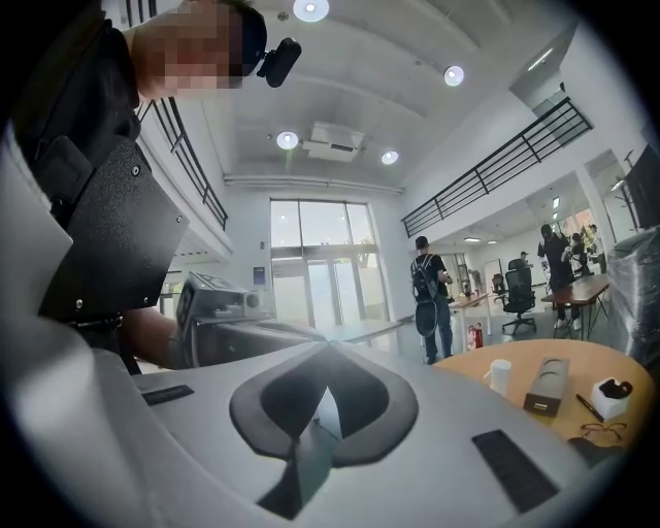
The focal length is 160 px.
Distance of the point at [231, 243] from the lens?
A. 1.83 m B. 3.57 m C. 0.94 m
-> B.
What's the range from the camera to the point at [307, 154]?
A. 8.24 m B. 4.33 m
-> B.
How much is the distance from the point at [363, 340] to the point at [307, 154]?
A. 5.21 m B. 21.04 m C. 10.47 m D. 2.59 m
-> A.
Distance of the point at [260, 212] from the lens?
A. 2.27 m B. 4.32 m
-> B.
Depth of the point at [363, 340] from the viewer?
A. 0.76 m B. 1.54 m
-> B.
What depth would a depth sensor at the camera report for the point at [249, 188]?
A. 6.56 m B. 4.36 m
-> B.
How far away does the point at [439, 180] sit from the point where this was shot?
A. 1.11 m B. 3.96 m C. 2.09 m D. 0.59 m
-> B.
